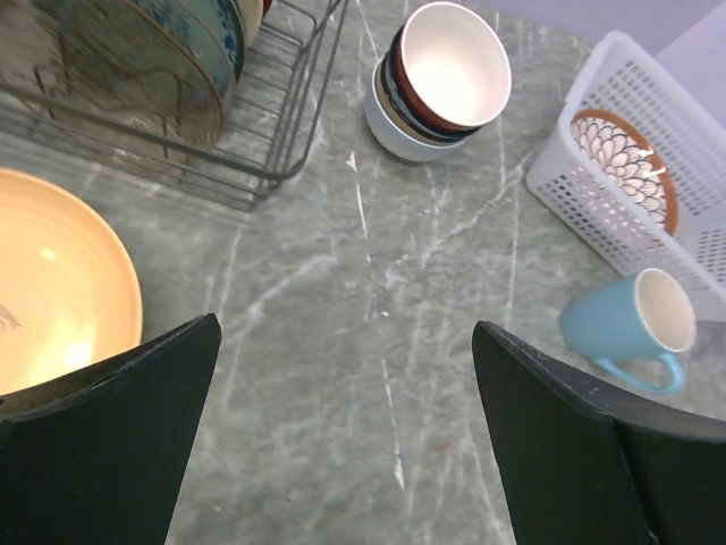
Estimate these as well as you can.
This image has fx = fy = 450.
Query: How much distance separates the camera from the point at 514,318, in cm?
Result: 48.0 centimetres.
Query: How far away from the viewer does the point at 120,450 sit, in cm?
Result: 9.1 centimetres.
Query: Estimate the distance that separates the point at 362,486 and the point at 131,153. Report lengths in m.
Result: 0.333 metres.
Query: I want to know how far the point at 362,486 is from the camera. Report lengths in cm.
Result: 36.1 centimetres.
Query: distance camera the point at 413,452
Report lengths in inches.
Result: 15.3 inches.
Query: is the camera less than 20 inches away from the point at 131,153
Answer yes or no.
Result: Yes.
